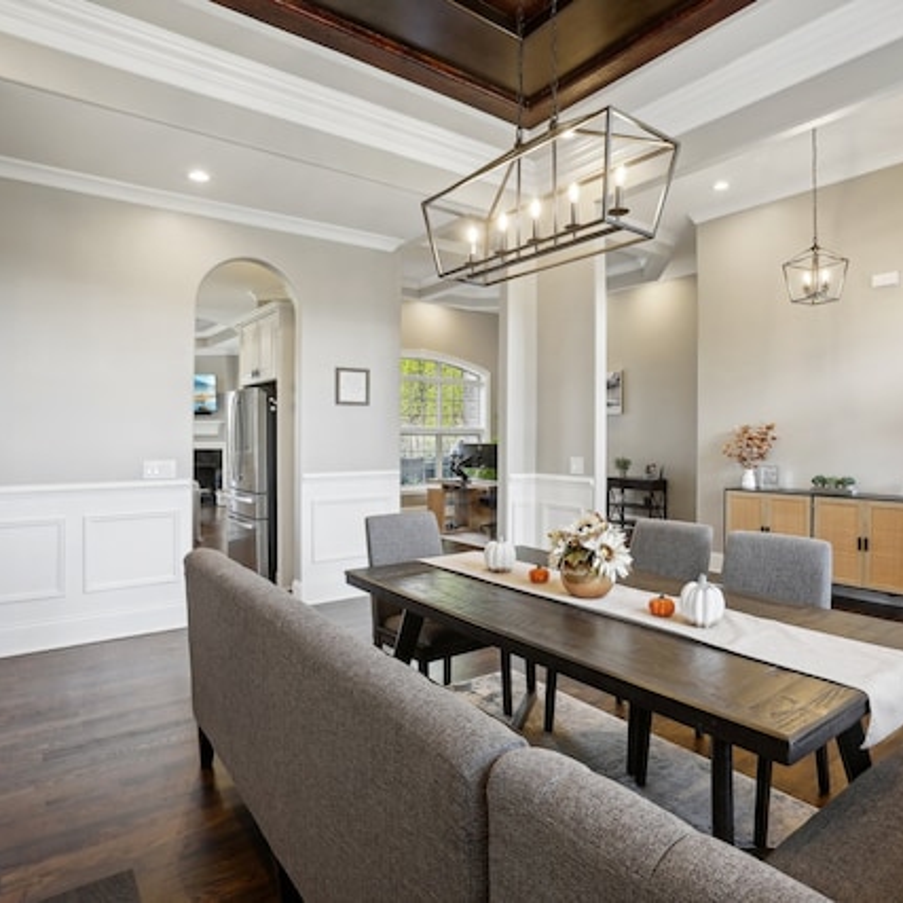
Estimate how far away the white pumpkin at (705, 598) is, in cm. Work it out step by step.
Opposite edges: (702, 574), (702, 628)
Real span ≈ 16.0 cm
Apparent span = 628 − 574 = 54 px
Focal length ≈ 620 px
Distance = focal length × real span ÷ apparent span = 620 × 16.0 ÷ 54 = 183.7 cm
